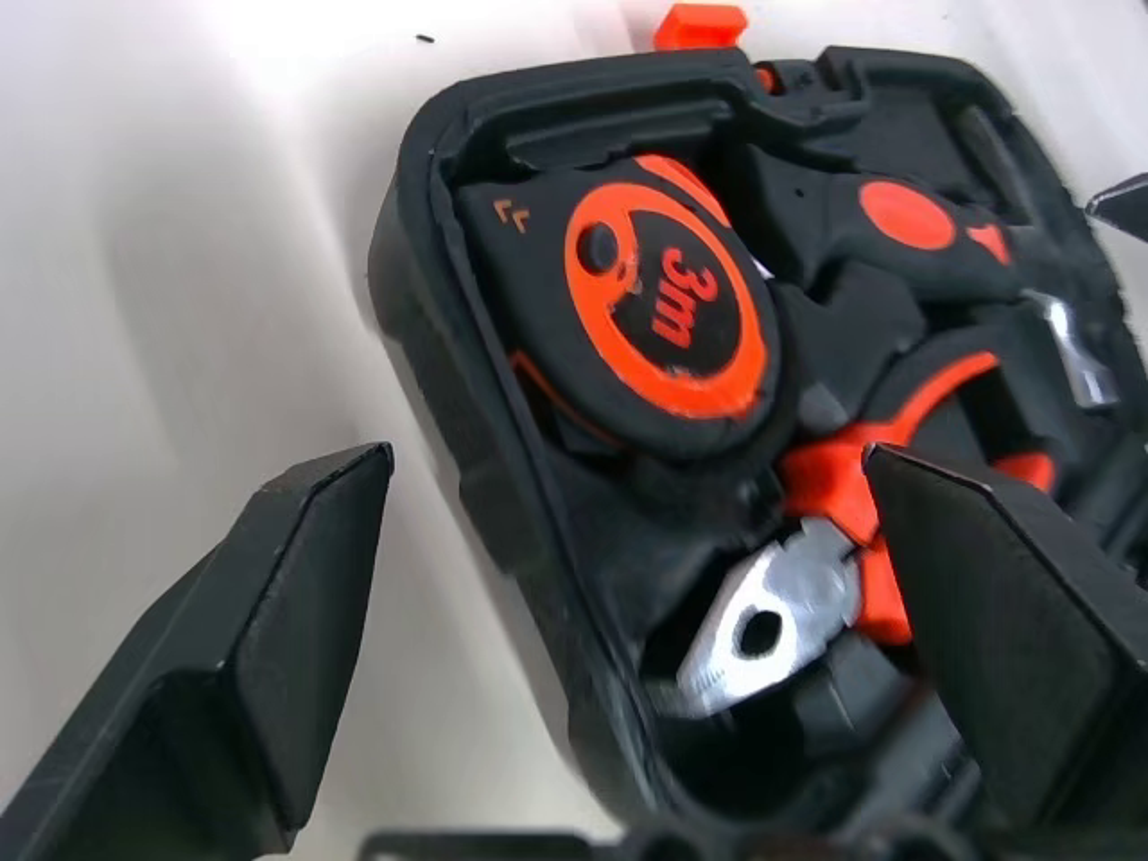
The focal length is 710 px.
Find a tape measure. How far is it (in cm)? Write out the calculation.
Location: (623, 287)
Opposite edges: (589, 171), (676, 457)
Size in pixels = √((676 − 589)² + (457 − 171)²) = 299 px
Physical size ≈ 5.4 cm
Distance = focal length × physical size ÷ size in pixels = 710 × 5.4 ÷ 299 = 12.8 cm
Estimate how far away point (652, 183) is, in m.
0.14
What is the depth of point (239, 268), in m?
0.12
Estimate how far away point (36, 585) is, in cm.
8.9
